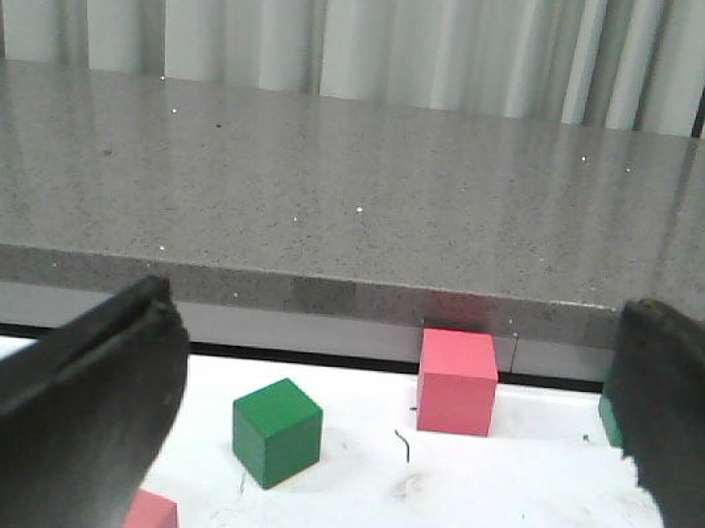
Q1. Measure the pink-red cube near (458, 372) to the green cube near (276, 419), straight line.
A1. The distance is about 14.4 cm.

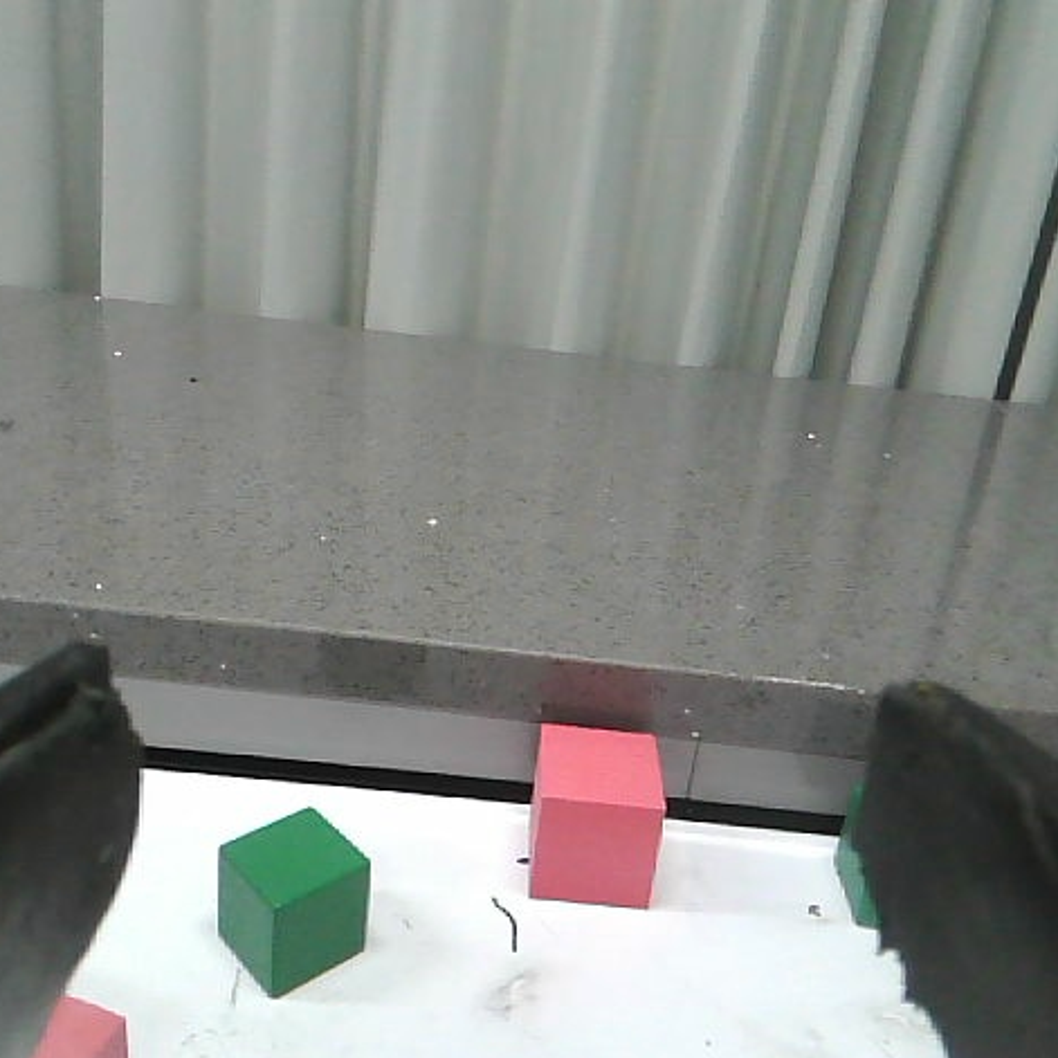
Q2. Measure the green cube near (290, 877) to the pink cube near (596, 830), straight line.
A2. The distance is about 14.3 cm.

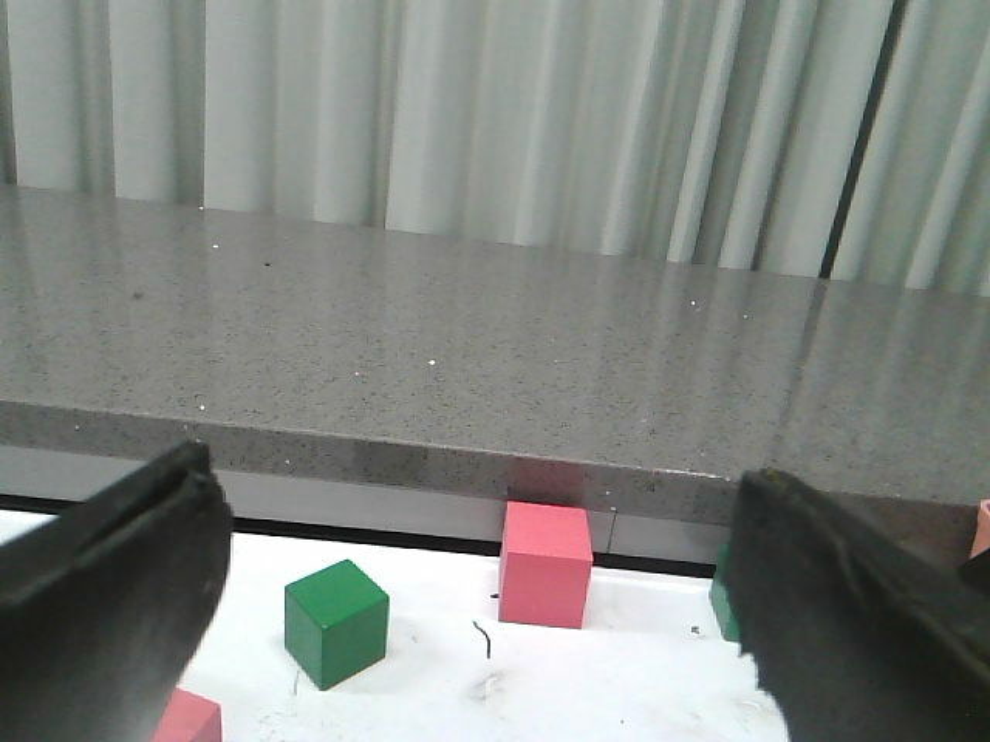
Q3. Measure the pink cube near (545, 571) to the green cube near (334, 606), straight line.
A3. The distance is about 14.3 cm.

